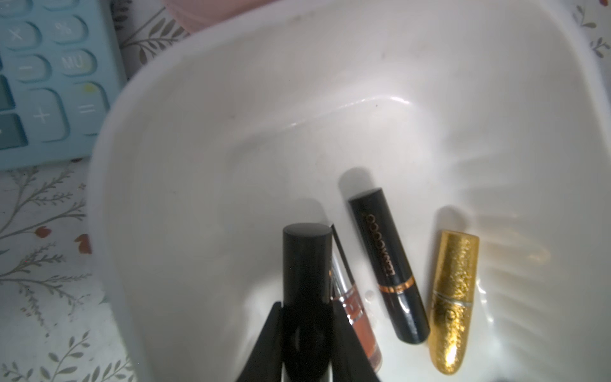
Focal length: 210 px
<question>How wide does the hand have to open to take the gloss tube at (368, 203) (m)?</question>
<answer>~0.017 m</answer>
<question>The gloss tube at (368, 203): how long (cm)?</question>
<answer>~7.7 cm</answer>
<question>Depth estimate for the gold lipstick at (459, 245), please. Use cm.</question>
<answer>~11.1 cm</answer>
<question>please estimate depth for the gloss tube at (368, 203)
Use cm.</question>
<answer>~10.6 cm</answer>
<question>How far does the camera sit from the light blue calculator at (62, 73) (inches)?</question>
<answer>~4.1 in</answer>
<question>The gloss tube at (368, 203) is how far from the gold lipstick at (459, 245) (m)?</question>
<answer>~0.053 m</answer>
